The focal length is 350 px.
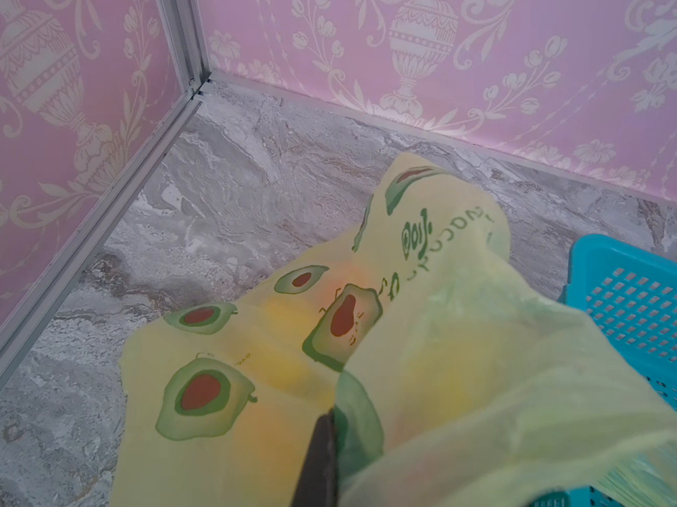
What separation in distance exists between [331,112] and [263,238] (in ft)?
0.727

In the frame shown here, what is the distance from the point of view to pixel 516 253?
1.376 feet

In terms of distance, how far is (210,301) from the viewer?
0.347 meters

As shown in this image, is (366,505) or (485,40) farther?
(485,40)

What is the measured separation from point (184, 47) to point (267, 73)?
0.390 feet

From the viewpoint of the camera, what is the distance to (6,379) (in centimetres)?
30.1

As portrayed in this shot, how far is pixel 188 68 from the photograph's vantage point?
51.5 cm

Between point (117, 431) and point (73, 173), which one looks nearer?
point (117, 431)

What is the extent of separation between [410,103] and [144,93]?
371 mm

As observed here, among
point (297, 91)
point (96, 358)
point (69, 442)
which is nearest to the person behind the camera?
point (69, 442)

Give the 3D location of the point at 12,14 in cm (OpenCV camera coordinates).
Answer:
(-27.3, -18.8, 27.9)

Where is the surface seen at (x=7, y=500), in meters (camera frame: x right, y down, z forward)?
(-0.241, 0.168, 0.262)

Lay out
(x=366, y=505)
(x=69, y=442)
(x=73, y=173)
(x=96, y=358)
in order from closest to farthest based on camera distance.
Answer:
1. (x=366, y=505)
2. (x=69, y=442)
3. (x=96, y=358)
4. (x=73, y=173)

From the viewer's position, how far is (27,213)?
348 millimetres

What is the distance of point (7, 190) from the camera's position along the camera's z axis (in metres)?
0.322

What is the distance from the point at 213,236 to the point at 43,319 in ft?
0.546

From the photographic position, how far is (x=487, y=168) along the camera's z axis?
482 mm

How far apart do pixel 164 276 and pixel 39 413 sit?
13.7 centimetres

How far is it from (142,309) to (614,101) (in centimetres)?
58.6

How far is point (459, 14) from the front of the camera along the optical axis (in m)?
0.393

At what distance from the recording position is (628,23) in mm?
359

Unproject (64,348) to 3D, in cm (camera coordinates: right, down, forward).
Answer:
(-24.3, 7.8, 31.2)

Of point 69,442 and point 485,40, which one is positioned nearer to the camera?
point 69,442
